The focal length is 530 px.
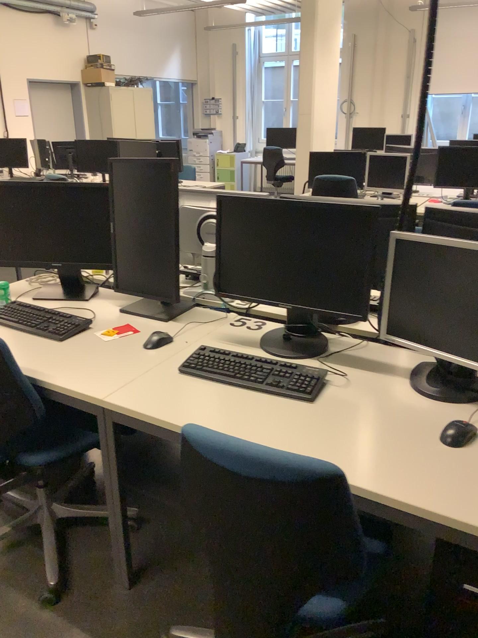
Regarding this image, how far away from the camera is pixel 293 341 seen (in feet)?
6.21

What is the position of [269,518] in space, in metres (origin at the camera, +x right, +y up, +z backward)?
(0.06, -0.40, -1.02)

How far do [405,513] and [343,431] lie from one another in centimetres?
29

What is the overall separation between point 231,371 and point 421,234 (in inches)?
27.6

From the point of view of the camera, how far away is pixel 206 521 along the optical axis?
43.4 inches

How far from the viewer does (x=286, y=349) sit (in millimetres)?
1841

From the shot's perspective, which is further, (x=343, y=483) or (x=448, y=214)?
(x=448, y=214)

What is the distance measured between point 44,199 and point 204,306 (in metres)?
0.83

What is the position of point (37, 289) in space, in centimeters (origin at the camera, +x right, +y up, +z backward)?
(-94, 11, -247)

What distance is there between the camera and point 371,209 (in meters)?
1.62

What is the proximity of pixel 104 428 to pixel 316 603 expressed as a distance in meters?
0.95

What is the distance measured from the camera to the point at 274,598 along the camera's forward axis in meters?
1.08

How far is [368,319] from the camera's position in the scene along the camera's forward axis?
172 centimetres

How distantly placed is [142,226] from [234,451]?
135 cm

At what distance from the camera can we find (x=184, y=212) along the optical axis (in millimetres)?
2426

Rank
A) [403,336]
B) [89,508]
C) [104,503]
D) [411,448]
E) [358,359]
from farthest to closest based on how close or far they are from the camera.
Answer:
[89,508], [104,503], [358,359], [403,336], [411,448]

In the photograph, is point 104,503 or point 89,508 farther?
point 89,508

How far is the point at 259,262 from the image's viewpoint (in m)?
1.81

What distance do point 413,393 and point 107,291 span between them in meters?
1.45

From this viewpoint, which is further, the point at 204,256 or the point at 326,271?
the point at 204,256

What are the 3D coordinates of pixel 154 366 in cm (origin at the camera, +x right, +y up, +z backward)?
(-28, -18, -175)

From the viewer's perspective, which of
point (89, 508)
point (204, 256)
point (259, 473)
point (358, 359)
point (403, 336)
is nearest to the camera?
point (259, 473)

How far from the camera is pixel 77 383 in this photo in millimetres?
1658
